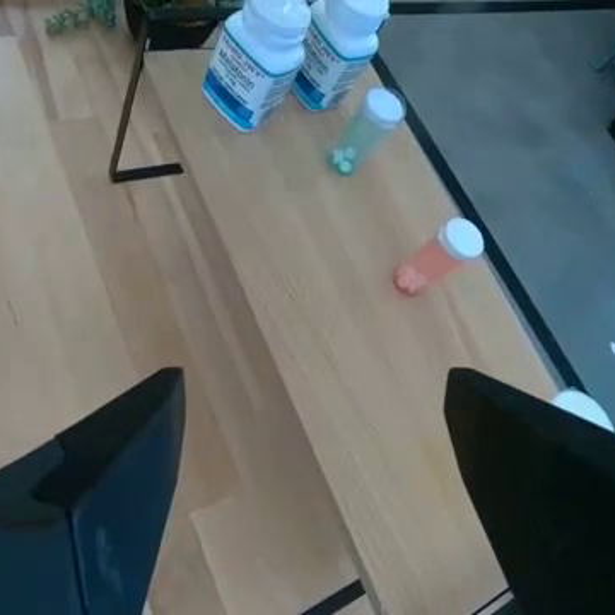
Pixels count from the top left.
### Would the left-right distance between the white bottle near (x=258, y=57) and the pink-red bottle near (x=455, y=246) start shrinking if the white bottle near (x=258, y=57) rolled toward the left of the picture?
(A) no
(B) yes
A

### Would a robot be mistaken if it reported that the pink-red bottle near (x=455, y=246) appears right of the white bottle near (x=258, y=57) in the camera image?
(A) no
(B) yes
A

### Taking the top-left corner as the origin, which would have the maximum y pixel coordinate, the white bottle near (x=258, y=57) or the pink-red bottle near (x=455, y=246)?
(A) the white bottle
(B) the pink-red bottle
B

